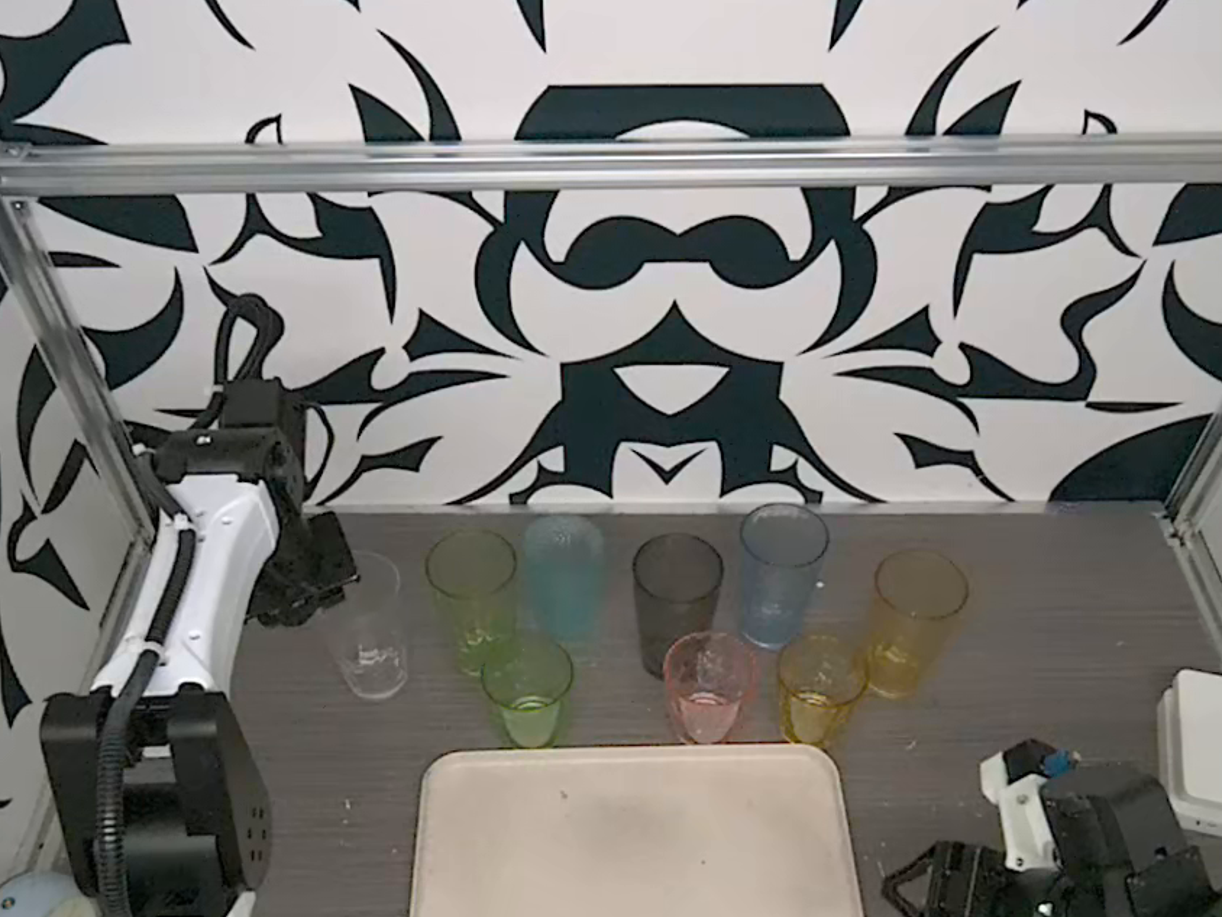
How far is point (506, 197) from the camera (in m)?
1.01
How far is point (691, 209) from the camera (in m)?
1.02
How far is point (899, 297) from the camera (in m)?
1.09
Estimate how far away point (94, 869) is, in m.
0.58
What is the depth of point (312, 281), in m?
1.07
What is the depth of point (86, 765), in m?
0.56
